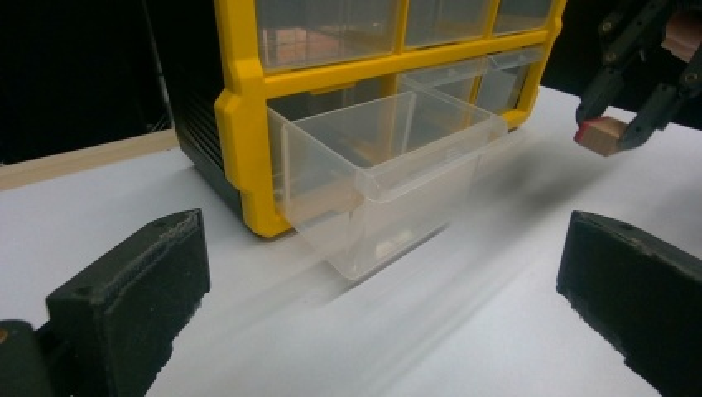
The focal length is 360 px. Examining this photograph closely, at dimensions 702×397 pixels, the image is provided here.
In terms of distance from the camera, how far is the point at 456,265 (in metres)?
0.264

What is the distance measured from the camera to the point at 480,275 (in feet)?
0.846

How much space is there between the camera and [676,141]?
46.7 cm

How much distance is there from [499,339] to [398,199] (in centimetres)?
10.6

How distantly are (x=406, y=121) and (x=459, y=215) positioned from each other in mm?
97

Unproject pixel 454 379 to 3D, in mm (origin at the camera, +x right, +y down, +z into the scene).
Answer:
(56, 98, 194)

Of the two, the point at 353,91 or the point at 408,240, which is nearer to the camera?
the point at 408,240

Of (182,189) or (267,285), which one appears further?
(182,189)

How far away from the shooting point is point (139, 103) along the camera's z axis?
1.128 metres

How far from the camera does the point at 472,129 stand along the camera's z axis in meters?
0.205

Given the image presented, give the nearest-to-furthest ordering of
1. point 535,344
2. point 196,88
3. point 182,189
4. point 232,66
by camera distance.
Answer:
point 232,66
point 535,344
point 196,88
point 182,189

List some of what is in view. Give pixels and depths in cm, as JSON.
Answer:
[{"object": "pulled-out drawer", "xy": [389, 177], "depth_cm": 17.0}]

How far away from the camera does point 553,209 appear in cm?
32.9

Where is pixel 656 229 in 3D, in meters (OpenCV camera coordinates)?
(0.269, 0.027, 0.314)

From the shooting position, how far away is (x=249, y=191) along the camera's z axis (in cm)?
23.1

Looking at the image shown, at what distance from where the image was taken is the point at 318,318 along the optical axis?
22.1cm

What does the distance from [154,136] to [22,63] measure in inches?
32.26

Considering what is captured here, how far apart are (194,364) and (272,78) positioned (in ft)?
0.547
